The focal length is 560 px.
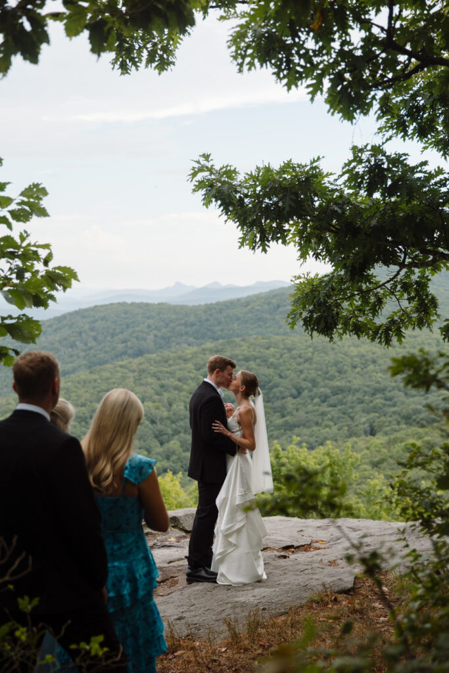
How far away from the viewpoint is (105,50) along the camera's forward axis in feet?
8.16

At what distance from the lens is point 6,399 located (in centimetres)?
4894

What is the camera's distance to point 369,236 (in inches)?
202

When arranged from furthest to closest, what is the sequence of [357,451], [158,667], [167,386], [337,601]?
1. [167,386]
2. [357,451]
3. [337,601]
4. [158,667]

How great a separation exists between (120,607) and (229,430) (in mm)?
2872

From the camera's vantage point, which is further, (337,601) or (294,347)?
(294,347)

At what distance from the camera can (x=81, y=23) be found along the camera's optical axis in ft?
7.87

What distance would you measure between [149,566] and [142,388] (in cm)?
6119

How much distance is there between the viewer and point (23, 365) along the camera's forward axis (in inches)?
92.7

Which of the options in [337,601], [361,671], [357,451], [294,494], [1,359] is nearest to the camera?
[361,671]

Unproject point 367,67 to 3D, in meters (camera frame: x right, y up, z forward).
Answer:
(0.90, 1.70, 3.52)

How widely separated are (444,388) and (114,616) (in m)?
2.19

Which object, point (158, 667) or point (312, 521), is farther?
point (312, 521)

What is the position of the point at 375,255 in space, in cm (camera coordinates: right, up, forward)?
(144, 77, 534)

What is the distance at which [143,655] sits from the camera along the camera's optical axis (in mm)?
3115

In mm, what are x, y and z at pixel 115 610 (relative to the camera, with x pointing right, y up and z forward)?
(-592, -1485, 3033)

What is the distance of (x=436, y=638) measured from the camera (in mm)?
1813

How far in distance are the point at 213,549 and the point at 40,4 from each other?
16.9 ft

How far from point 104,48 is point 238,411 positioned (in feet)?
12.6

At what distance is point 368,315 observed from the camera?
6270 mm

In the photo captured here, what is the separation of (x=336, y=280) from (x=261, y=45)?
297cm

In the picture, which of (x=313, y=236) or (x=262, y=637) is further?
(x=313, y=236)

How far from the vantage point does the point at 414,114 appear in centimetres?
533
